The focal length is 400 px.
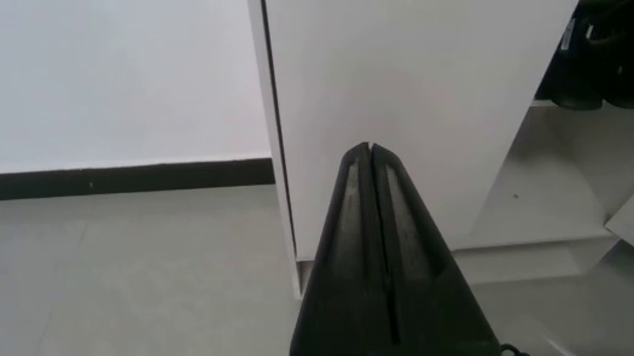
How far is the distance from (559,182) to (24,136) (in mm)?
1003

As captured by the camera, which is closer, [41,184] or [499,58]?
[499,58]

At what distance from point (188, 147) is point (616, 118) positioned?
2.570 ft

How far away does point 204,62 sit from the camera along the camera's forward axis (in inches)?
26.62

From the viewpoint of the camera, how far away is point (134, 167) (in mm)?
822

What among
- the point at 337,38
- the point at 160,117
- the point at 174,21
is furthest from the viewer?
the point at 160,117

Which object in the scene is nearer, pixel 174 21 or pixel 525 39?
pixel 525 39

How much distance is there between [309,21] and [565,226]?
560 millimetres

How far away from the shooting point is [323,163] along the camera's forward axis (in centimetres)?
44.6

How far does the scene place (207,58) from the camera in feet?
2.206

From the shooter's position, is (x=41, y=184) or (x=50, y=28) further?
(x=41, y=184)

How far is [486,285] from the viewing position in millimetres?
739

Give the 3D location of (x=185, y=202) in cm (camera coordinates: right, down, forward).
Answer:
(-28.4, 5.2, 85.3)

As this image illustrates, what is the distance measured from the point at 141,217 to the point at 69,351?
0.267 metres

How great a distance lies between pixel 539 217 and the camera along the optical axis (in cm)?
63.8

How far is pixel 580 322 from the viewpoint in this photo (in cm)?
68.9

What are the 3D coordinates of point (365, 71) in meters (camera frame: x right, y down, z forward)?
(0.045, -0.099, 0.361)

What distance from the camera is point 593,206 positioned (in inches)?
25.31

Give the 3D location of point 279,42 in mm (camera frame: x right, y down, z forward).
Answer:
(-32, -116, 334)

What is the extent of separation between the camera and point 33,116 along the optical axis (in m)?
0.732

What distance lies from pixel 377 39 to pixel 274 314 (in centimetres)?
54.1

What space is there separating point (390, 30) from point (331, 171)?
177mm

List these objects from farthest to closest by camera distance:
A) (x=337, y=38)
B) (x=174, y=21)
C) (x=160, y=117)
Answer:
(x=160, y=117) > (x=174, y=21) > (x=337, y=38)
